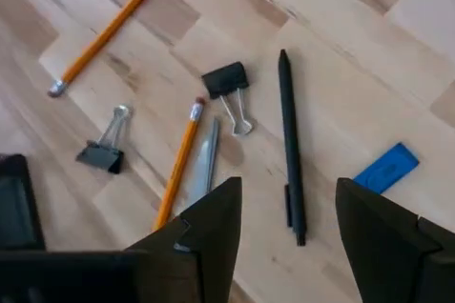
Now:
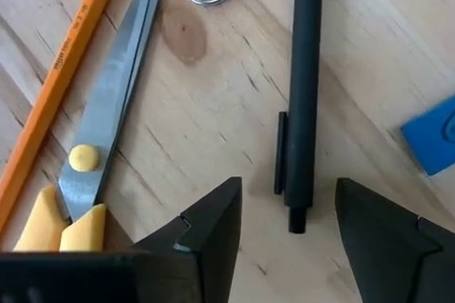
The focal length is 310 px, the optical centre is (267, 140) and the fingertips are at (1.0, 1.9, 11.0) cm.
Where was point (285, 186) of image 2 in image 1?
[292, 221]
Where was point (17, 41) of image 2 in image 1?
[150, 166]
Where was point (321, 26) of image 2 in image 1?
[299, 138]
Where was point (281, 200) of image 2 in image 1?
[292, 229]
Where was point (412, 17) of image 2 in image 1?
[344, 128]
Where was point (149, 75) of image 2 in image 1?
[217, 174]
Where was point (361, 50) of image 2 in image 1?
[321, 148]
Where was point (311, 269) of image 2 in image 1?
[312, 265]
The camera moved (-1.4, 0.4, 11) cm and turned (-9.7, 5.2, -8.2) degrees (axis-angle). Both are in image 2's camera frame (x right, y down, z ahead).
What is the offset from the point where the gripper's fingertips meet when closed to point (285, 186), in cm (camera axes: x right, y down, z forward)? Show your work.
Match in image 1: (292, 221)
Lens distortion: small
With the camera's turn undone = (292, 221) rotated by (9.7, -5.2, 8.2) degrees = (256, 168)
Shift in x = 256 - 285 = -29 px
Pixels from centre = 256 - 267 = -11 px
Depth = (focal length · move right - pixels from centre · move ahead) / shift = (310 · (-1.4) - (-11) · 11) / (-29) = (-434 - (-121)) / (-29) = -313 / (-29) = 10.8 cm
Right of the camera = (x - centre x) · depth / focal length = (285 - 267) · 10.8 / 310 = 0.6 cm
Down from the camera = (y - centre y) · depth / focal length = (186 - 140) · 10.8 / 310 = 1.6 cm
Offset = (right, down, depth) - fingertips = (0.6, 1.6, 10.8) - (1.0, 1.9, 11.0) = (-0.4, -0.3, -0.2) cm
If I closed now, would that point be between the fingertips? yes
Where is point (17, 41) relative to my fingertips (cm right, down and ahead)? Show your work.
Match in image 1: (150, 166)
Lens distortion: small
With the camera's turn undone = (150, 166) rotated by (9.7, -5.2, 8.2) degrees = (117, 94)
Shift in x = 117 - 17 = 100 px
Pixels from centre = 117 - 267 = -150 px
Depth = (focal length · move right - pixels from centre · move ahead) / shift = (310 · (-1.4) - (-150) · 11) / 100 = (-434 - (-1650)) / 100 = 1216 / 100 = 12.2 cm
Right of the camera ≈ -10.0 cm
Down from the camera ≈ -3.9 cm
Offset = (right, down, depth) - fingertips = (-10.0, -3.9, 12.2) - (1.0, 1.9, 11.0) = (-11.0, -5.8, 1.2) cm
If I closed now, would that point be between the fingertips? no
